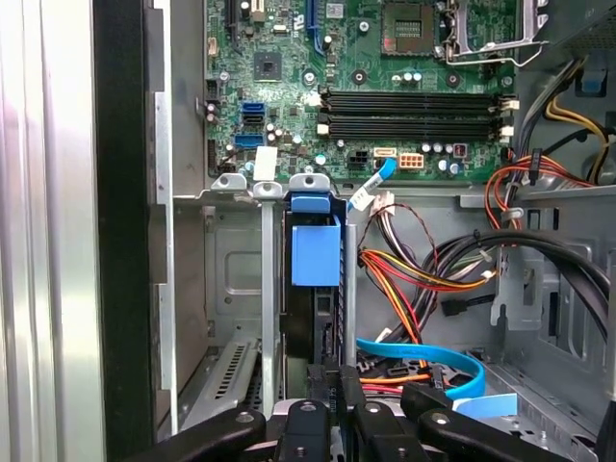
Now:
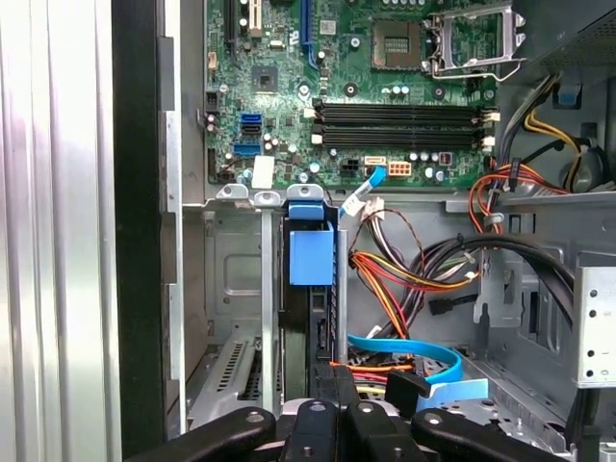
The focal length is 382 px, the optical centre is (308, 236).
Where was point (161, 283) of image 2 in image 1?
[149, 283]
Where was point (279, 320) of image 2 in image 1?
[281, 324]
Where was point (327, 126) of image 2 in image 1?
[334, 116]
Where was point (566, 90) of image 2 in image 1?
[590, 77]
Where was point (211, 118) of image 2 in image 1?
[211, 108]
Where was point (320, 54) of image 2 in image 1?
[327, 39]
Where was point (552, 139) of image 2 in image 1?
[576, 128]
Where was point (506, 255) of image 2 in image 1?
[526, 253]
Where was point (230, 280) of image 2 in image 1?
[232, 279]
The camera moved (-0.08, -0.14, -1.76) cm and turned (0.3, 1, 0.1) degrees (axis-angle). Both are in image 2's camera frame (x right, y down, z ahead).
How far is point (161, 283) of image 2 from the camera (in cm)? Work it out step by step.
Match in image 1: (149, 283)
Lens distortion: small
Corrected for the turn = (149, 283) rotated by (-0.3, -1, -0.1) degrees = (141, 286)
Shift in x = 141 - 161 = -20 px
Pixels from centre = 141 - 308 = -167 px
Depth = (focal length × move right - pixels from centre × move ahead) / shift = (382 × (-0.08) - (-167) × (-1.76)) / (-20) = (-30.56 - 293.92) / (-20) = -324.48 / (-20) = 16.2 cm
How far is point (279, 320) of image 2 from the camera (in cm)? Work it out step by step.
Match in image 1: (281, 324)
Lens distortion: small
Corrected for the turn = (281, 324) rotated by (-0.3, -1, -0.1) degrees = (274, 326)
Shift in y = 326 - 320 = 6 px, too small to triangulate
Depth by eye ≈ 18.8 cm
